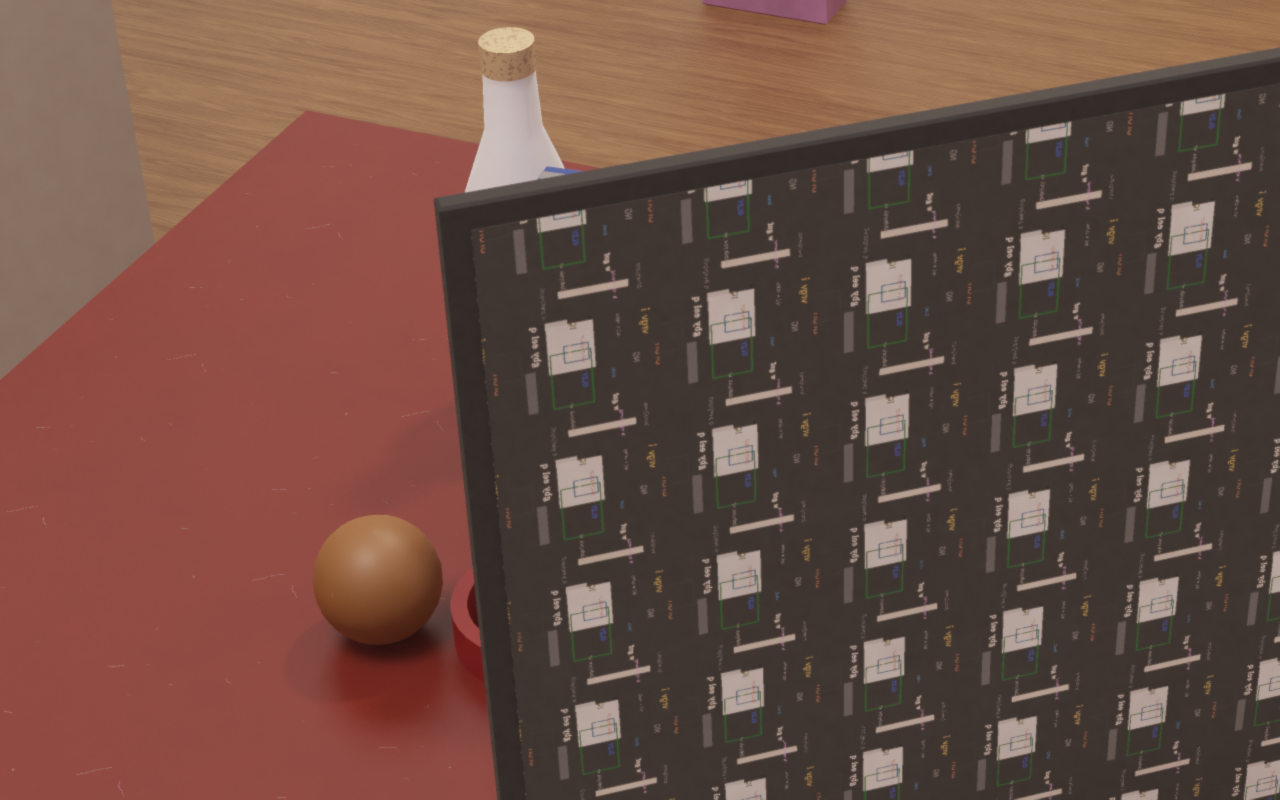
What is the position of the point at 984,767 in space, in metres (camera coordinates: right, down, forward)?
(0.128, 0.137, 0.960)

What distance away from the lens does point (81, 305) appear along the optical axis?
299.7 cm

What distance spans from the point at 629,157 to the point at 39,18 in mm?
953

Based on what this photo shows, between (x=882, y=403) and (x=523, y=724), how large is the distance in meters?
0.167

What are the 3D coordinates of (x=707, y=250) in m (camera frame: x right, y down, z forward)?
(0.021, -0.046, 0.798)

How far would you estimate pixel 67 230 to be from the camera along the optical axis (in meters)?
2.940

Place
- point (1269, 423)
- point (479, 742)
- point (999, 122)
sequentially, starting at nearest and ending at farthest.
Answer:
point (999, 122)
point (1269, 423)
point (479, 742)

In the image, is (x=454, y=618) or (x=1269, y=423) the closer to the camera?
(x=1269, y=423)

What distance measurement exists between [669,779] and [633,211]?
9.29 inches

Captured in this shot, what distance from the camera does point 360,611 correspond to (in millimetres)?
1299

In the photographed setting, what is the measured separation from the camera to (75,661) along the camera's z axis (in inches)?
52.69

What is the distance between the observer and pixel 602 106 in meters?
3.633

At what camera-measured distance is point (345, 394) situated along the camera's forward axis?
152.6 cm

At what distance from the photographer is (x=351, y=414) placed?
1.509 metres

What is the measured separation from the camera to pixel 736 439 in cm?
84.3

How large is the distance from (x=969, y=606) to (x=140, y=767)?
0.521 metres

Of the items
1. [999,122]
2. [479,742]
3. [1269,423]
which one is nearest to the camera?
[999,122]

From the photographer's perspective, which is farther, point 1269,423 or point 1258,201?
point 1269,423

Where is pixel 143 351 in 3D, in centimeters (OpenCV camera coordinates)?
(-30.3, -3.0, 157.3)

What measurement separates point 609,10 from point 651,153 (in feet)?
1.445

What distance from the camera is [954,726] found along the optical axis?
0.943m

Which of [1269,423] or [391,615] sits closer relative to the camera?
[1269,423]

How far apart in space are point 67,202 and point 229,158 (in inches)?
25.43
